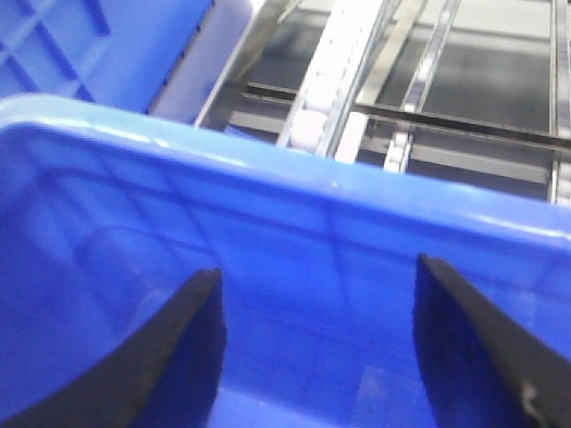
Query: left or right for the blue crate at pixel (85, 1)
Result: left
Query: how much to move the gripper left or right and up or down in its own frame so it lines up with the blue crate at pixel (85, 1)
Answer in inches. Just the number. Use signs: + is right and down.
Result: (-5.0, -1.9)
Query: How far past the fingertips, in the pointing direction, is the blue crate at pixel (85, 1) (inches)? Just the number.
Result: 8.4
